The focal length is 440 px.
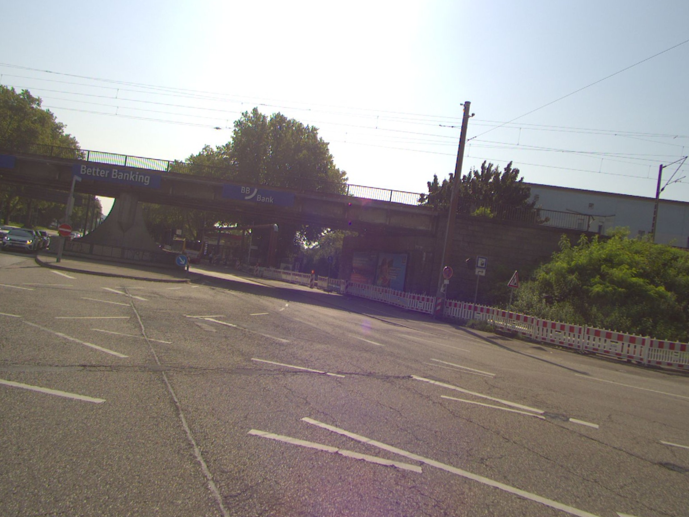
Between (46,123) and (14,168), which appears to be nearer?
(14,168)

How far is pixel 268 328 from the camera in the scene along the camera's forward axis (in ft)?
36.3

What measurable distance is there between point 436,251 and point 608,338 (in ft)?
41.6

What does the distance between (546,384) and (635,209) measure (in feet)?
173

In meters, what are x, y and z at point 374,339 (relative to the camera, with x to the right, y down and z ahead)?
(0.86, 2.21, 12.41)

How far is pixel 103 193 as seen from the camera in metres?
39.1

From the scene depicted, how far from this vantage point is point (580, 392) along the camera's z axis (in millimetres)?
9039

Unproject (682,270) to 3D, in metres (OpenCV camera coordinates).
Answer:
(18.40, 0.61, 23.81)

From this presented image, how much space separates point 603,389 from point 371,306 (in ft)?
56.0

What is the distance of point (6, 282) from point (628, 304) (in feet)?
80.6

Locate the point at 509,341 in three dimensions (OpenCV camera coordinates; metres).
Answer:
(7.04, 3.42, 18.64)

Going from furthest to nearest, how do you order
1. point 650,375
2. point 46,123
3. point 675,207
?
point 46,123
point 675,207
point 650,375

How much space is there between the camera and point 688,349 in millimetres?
16116

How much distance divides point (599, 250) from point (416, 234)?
1183 centimetres

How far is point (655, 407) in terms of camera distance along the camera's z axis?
8.66 meters

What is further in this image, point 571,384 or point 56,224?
point 56,224

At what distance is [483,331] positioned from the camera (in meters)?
20.9

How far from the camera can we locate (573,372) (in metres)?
12.4

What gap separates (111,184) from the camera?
107ft

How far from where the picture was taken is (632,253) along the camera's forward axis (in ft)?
76.5

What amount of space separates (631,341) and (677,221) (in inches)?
1777

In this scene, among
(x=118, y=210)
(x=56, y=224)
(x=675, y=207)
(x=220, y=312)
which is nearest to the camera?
(x=220, y=312)
